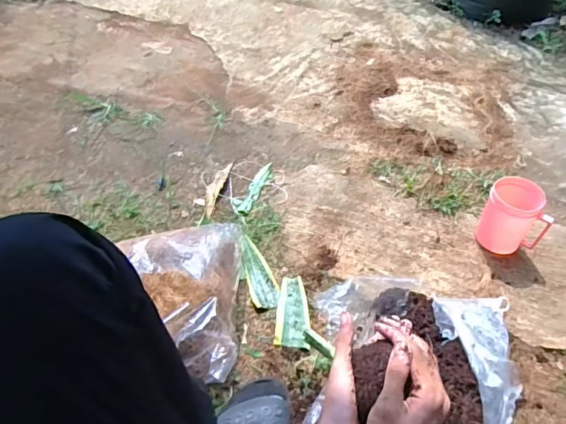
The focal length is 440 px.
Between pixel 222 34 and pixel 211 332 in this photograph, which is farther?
pixel 222 34

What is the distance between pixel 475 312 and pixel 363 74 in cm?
87.3

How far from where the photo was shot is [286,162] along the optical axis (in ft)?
3.601

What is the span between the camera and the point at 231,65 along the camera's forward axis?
144.6 centimetres

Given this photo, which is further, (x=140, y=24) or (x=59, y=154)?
(x=140, y=24)

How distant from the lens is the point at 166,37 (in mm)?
1551

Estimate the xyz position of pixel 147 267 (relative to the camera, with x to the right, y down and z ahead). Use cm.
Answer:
(-21.9, 9.1, 73.7)

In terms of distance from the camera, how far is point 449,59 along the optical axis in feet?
4.878

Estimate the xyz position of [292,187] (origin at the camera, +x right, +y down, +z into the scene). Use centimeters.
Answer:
(2.4, -5.8, 102.0)

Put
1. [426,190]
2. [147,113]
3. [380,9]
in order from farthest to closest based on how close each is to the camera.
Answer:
[380,9] > [147,113] > [426,190]

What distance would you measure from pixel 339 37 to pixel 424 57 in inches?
12.28

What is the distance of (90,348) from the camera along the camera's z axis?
0.341 metres

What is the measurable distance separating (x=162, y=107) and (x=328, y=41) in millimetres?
647

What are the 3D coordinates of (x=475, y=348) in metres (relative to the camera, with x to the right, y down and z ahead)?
(0.297, 0.210, 0.666)

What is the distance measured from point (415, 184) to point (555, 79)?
31.25 inches

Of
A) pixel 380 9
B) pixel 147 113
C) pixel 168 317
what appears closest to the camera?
pixel 168 317

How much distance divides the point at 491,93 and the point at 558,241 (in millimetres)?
619

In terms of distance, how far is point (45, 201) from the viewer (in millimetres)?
1041

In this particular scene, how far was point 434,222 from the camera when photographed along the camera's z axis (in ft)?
3.145

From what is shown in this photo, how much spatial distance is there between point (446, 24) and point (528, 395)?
1405mm

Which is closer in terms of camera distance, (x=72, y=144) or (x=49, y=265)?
(x=49, y=265)

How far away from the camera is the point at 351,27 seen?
1639 millimetres

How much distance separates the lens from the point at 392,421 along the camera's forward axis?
16.18 inches
